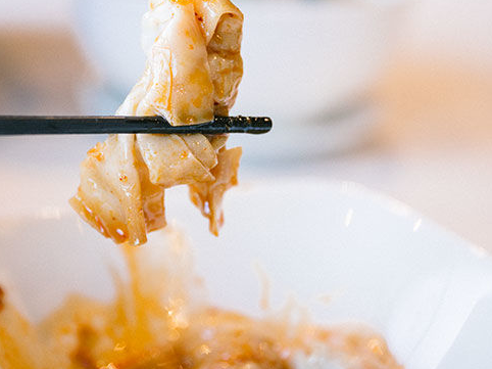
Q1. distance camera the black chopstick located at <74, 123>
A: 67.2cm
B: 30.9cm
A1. B: 30.9cm

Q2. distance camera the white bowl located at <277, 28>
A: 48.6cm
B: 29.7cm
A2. A: 48.6cm

